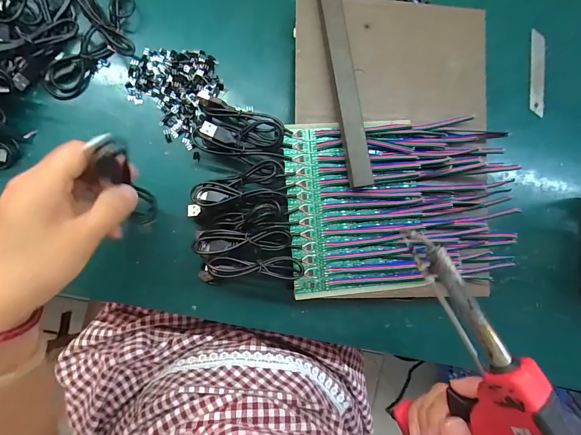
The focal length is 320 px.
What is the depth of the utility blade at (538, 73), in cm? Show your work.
Endpoints: (538, 31), (536, 116)
Real span ≈ 10.3 cm
Span in the image = √((538 − 536)² + (116 − 31)²) = 85 px
Depth = focal length × real span ÷ span in the image = 320 × 10.3 ÷ 85 = 38.8 cm
